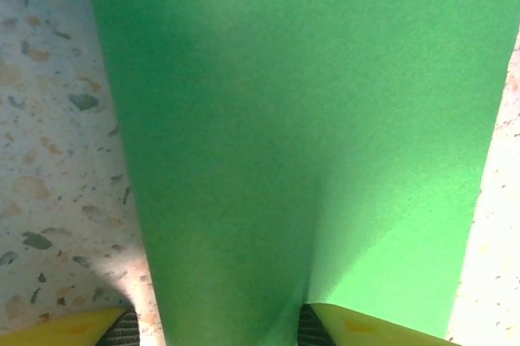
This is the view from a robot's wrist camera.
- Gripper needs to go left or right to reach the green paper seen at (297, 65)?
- right
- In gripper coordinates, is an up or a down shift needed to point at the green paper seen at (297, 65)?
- up
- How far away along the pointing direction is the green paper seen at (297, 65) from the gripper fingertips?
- approx. 0.3 in
